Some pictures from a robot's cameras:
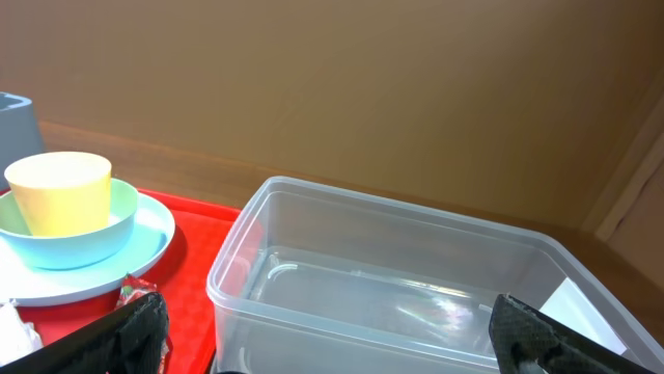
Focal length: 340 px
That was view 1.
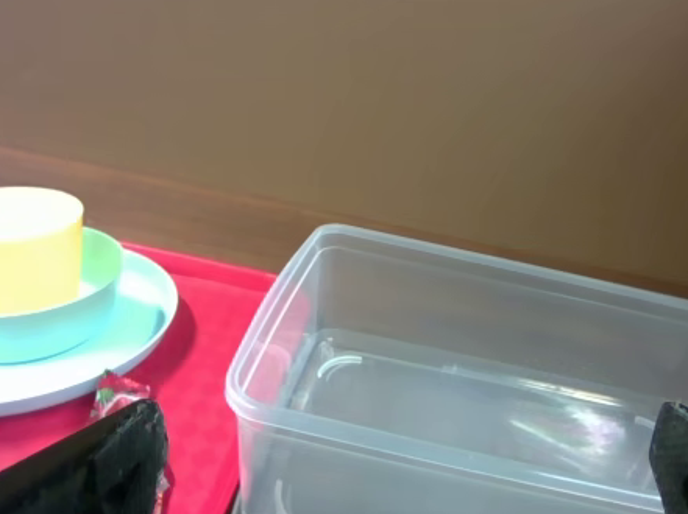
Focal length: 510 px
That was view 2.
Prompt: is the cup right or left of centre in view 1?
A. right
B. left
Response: B

